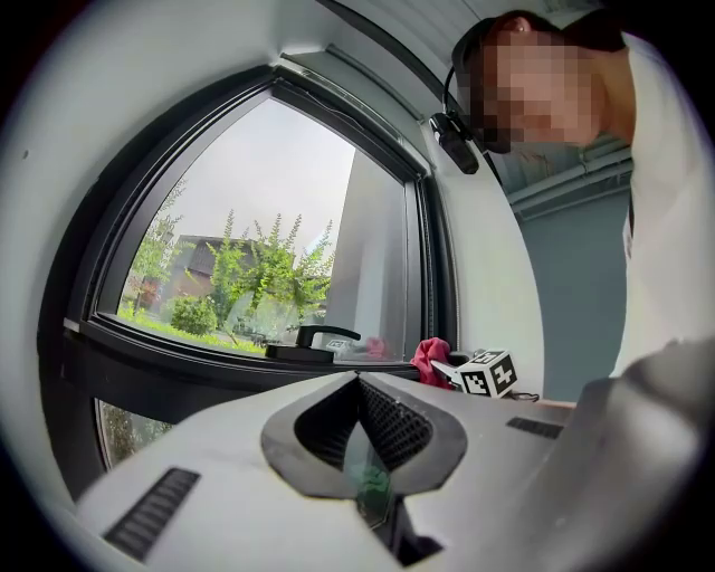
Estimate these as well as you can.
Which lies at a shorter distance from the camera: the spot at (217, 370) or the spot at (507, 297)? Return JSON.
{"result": "spot at (217, 370)"}
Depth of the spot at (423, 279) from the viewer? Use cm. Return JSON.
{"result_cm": 49.9}
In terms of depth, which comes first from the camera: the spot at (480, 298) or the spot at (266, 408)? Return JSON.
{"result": "spot at (266, 408)"}
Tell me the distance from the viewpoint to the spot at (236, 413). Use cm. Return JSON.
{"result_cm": 5.3}
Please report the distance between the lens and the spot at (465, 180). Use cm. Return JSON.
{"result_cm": 51.8}
